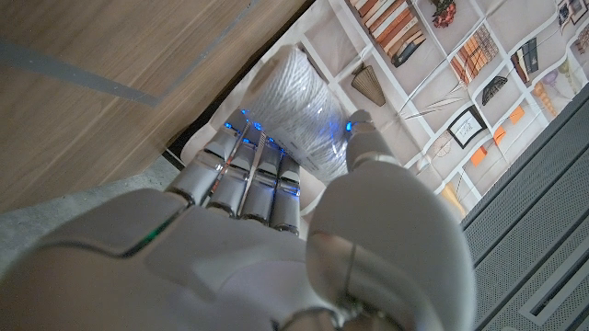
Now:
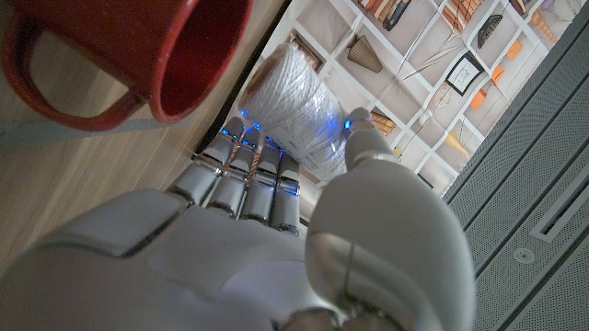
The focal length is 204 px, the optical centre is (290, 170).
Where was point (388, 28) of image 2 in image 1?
[396, 65]
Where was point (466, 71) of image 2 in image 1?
[468, 124]
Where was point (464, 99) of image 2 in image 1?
[464, 153]
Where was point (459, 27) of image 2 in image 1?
[466, 79]
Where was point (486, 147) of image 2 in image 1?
[476, 209]
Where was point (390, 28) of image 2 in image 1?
[398, 64]
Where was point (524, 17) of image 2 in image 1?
[527, 85]
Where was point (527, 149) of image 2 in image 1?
[518, 219]
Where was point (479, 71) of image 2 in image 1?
[481, 127]
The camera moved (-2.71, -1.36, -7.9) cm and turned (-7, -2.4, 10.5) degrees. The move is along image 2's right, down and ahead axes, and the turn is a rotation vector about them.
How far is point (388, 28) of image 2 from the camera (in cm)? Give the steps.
In image 1: (396, 65)
Lens distortion: small, but non-square pixels can throw off triangulation
Estimated depth ≈ 65.7 cm
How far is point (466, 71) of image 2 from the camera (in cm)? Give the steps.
In image 1: (468, 124)
Lens distortion: small, but non-square pixels can throw off triangulation
Estimated depth ≈ 72.2 cm
